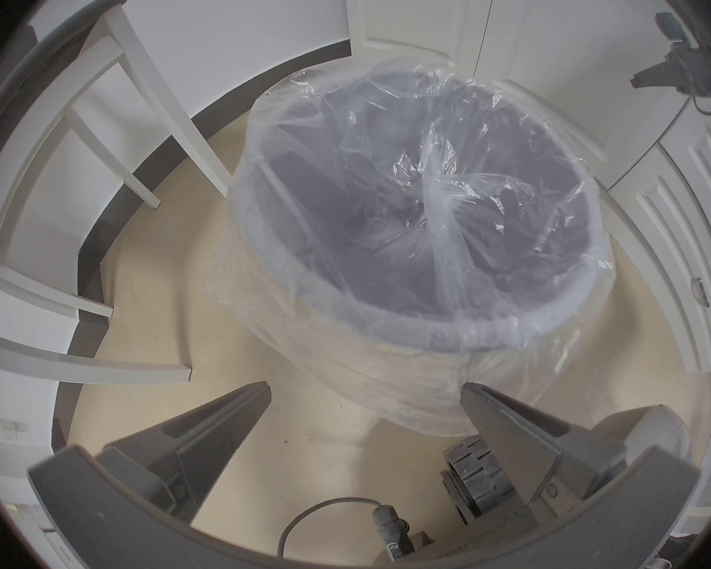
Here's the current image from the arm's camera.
Which one is deeper in the image, the surface at (296, 117) or the surface at (359, 423)? -> The surface at (359, 423).
At what distance from the camera does the surface at (210, 154) appear? No need to be exact. -> 25 centimeters.
quick check: the surface at (262, 215) or the surface at (265, 322) closer to cam? -> The surface at (262, 215).
Depth reading at the surface at (262, 188)? No need to be exact. -> 10 centimeters.
Depth to the surface at (174, 245), please. No need to be exact. -> 40 centimeters.
